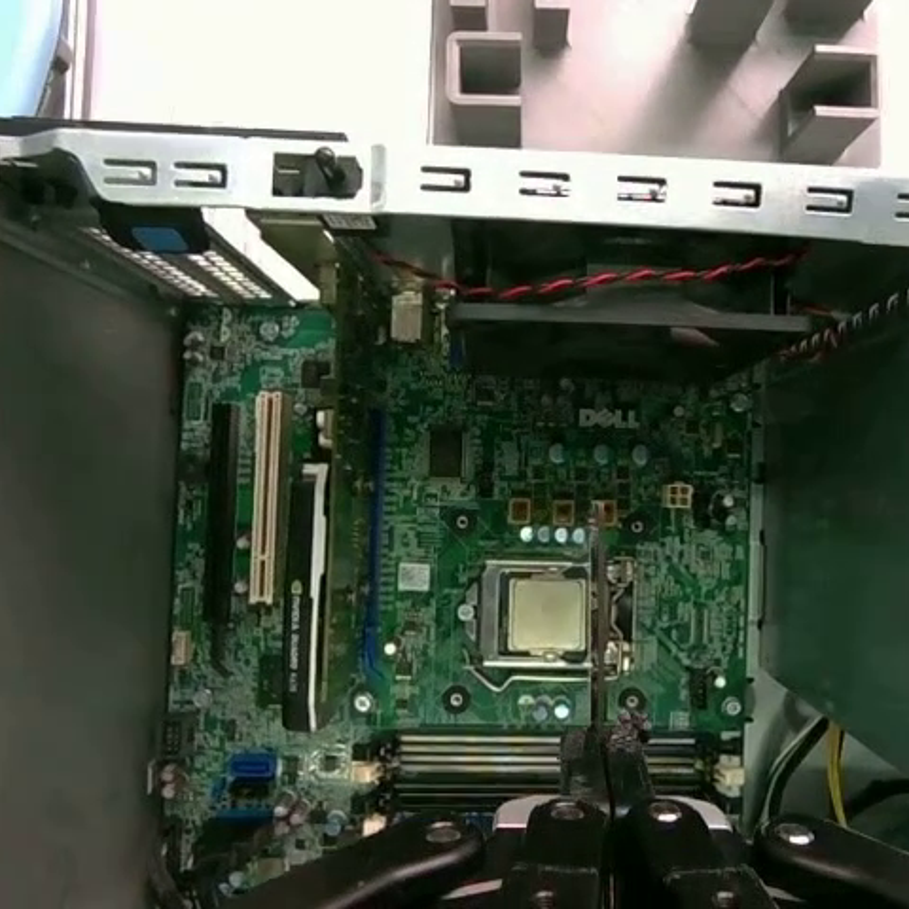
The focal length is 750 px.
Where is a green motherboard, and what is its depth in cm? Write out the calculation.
Location: (394, 512)
Endpoints: (176, 586), (747, 600)
Apparent size = sqrt((747 - 176)^2 + (600 - 586)^2) = 571 px
Actual size ≈ 24.3 cm
Distance from the camera = focal length * actual size / apparent size = 750 * 24.3 / 571 = 31.9 cm
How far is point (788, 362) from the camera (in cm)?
31.2
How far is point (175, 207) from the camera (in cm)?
16.4
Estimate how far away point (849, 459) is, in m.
0.252
